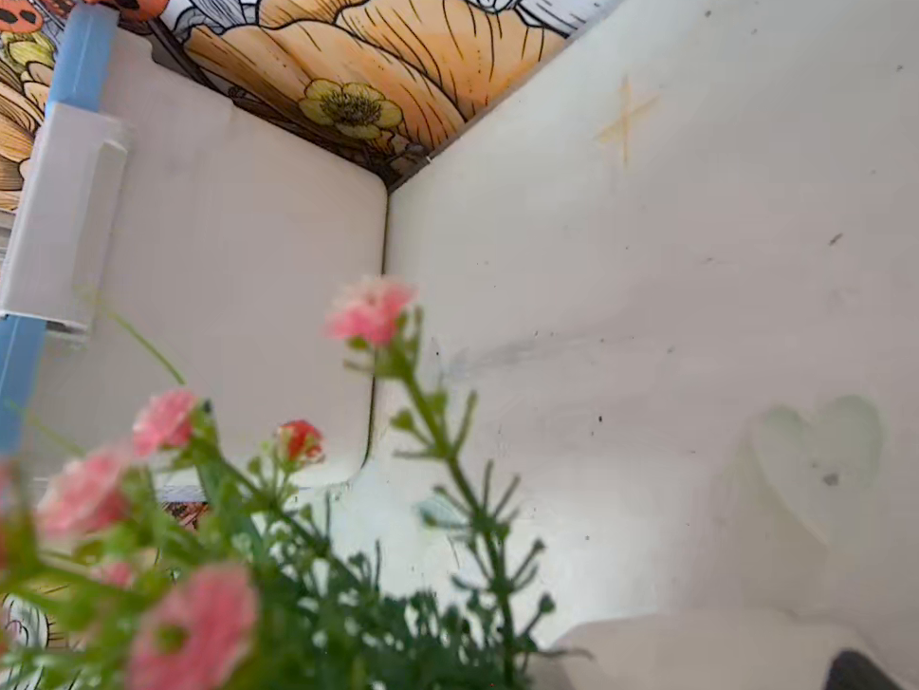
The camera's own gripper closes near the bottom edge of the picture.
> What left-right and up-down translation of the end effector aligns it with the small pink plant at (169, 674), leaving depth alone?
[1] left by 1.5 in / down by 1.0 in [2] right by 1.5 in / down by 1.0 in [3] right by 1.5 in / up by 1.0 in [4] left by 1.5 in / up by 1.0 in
[4]
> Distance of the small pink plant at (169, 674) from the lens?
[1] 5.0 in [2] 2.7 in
[2]
